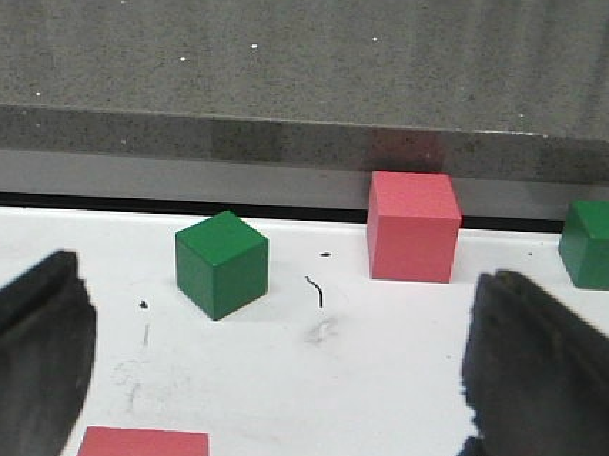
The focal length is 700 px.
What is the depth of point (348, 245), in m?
0.56
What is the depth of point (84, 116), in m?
0.55
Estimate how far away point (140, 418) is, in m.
0.41
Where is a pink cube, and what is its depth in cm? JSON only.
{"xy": [414, 210], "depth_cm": 50.4}
